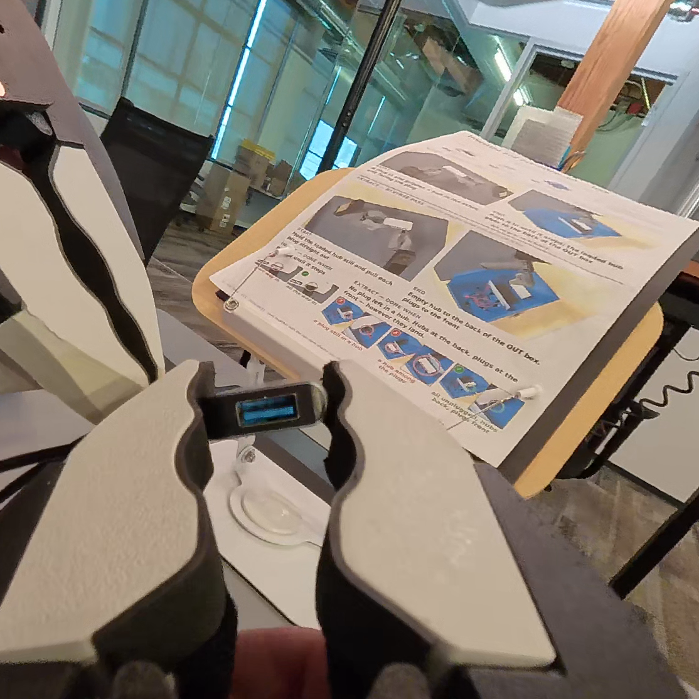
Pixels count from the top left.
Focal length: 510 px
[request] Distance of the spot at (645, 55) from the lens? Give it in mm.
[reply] The spot at (645, 55) has a depth from the camera of 3738 millimeters.
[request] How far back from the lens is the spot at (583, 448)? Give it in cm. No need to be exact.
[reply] The range from the camera to the spot at (583, 448) is 188 centimeters.
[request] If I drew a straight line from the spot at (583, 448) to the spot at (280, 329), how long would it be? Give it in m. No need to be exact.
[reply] The 3D distance between the spot at (583, 448) and the spot at (280, 329) comes to 1.74 meters.
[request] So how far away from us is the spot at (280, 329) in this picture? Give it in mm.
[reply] From where the picture was taken, the spot at (280, 329) is about 412 millimeters away.
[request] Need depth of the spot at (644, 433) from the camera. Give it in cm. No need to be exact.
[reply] Along the camera's viewing axis, the spot at (644, 433) is 418 centimeters out.
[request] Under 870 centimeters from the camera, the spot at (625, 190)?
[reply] Yes.
